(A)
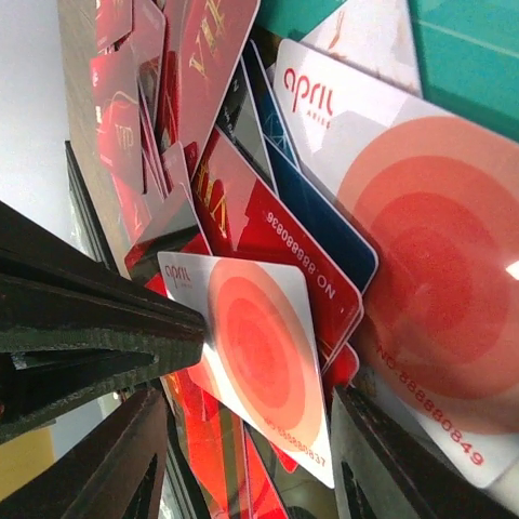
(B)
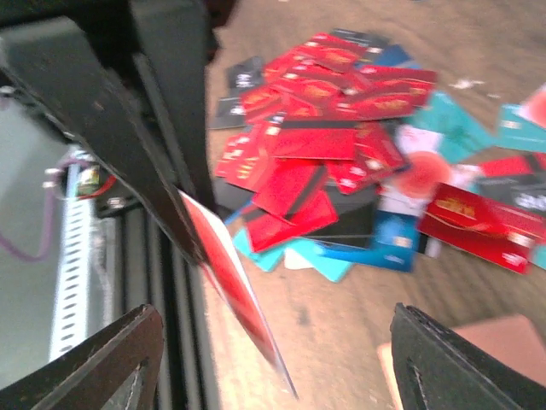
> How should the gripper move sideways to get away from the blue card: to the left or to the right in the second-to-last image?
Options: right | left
left
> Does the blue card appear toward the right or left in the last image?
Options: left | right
right
